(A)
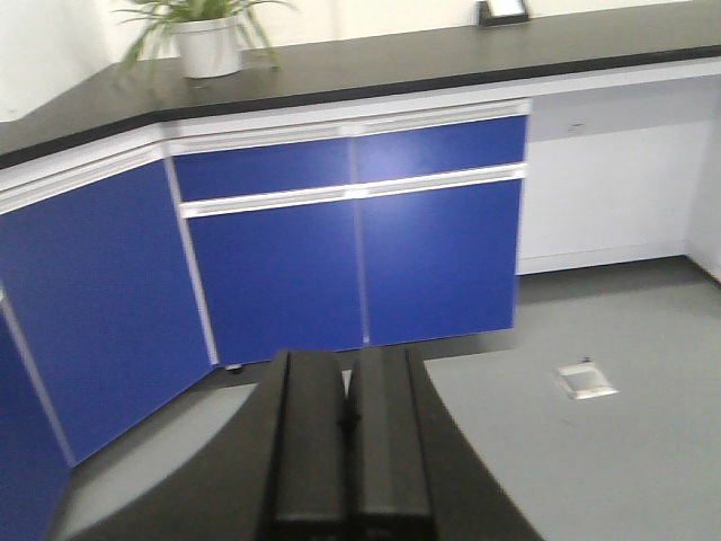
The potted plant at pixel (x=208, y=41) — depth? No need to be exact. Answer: 1.3 m
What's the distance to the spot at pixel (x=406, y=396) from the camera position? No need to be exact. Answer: 0.1 m
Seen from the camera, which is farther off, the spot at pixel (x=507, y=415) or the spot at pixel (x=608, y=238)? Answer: the spot at pixel (x=608, y=238)
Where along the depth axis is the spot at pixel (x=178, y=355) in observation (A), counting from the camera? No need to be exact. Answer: 1.3 m
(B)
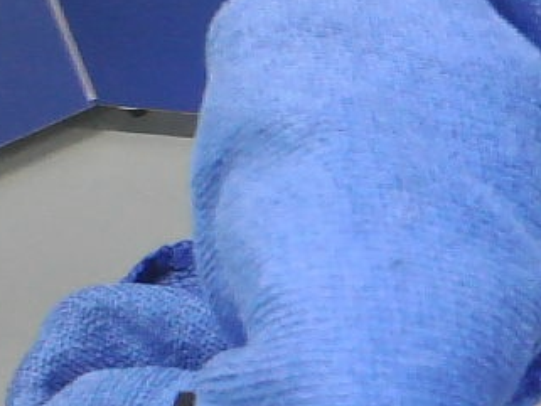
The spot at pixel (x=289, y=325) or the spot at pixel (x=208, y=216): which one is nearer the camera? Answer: the spot at pixel (x=289, y=325)
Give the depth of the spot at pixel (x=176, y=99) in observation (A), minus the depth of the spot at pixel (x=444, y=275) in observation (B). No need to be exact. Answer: 1.1 m
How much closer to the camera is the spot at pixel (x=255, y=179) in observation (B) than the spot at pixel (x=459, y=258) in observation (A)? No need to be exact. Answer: 1.2 m
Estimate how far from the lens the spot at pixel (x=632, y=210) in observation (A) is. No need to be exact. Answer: 1.7 m
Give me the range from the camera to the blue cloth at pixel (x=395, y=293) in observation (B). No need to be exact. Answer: 0.1 m
